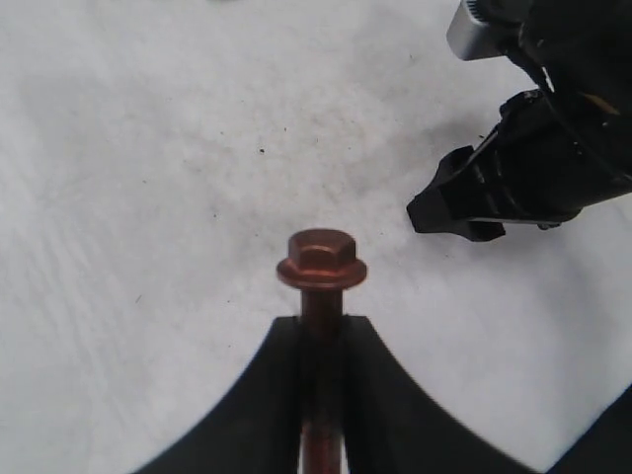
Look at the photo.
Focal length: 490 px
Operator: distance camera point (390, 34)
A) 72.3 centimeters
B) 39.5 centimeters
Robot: B
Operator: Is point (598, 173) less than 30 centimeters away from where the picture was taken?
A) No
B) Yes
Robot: B
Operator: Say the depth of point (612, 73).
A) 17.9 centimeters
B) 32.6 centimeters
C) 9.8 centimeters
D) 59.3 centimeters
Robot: A
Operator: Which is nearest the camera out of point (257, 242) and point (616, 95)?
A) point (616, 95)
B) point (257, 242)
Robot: A
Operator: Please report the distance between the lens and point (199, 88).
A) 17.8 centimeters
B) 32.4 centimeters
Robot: B
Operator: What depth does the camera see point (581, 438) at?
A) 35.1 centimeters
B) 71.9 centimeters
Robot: A
